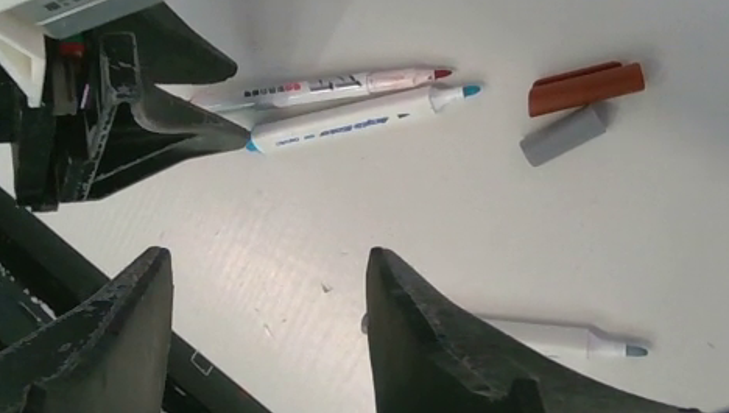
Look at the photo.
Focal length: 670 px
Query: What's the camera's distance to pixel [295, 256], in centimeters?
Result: 32.2 cm
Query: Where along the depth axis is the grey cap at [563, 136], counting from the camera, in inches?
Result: 10.8 in
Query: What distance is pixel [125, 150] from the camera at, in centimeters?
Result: 26.0 cm
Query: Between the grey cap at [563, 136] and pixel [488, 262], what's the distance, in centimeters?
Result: 6.0 cm
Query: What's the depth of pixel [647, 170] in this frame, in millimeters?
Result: 270 mm
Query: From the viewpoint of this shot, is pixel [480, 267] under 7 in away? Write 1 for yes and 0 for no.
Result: 0
